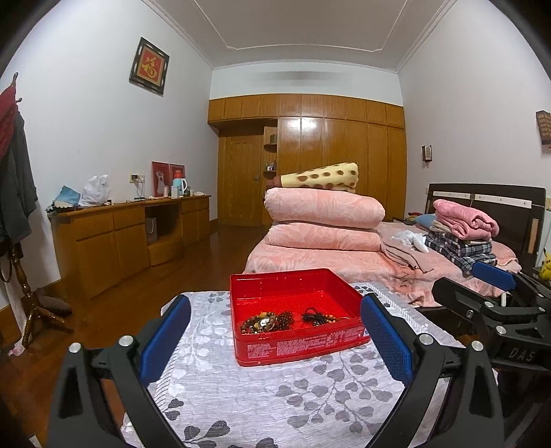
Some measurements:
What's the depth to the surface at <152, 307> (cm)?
The depth is 116.8 centimetres.
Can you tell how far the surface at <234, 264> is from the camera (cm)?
The camera is 208.7 centimetres from the surface at <234, 264>.
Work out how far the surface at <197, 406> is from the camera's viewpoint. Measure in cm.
Approximately 19.2 centimetres.
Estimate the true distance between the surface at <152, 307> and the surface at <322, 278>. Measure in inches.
Looks like 46.9 inches.
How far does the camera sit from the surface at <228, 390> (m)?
Maybe 0.229 metres.
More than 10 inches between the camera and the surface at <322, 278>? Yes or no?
yes
